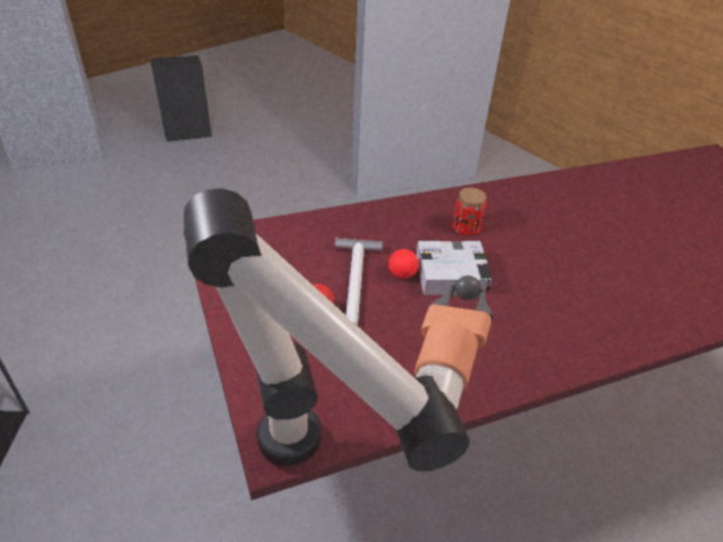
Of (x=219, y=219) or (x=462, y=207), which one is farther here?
(x=462, y=207)

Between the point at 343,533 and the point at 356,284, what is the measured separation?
3.131 feet

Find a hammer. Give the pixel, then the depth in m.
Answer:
[356,271], 1.369 m

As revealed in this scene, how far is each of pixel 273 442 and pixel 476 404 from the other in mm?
384

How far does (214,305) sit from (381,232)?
0.450 m

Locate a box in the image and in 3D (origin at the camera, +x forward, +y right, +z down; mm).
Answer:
(451, 265), at (1363, 204, -12)

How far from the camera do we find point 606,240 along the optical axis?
5.049 feet

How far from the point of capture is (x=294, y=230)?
1511 millimetres

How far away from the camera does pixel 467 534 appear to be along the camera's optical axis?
1.880m

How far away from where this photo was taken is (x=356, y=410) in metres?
1.116

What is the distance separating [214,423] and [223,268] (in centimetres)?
157.7

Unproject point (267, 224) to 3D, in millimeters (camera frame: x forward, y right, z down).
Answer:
(1521, -231, -113)

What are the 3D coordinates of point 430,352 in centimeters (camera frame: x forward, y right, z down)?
(80.8, 9.3, 11.0)

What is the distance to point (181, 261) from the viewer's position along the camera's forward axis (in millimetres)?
2795

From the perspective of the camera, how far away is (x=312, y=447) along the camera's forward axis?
3.352 feet

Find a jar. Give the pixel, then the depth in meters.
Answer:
(469, 211), 1.473 meters

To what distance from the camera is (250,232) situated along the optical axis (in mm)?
718

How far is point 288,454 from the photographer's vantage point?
100.7 cm
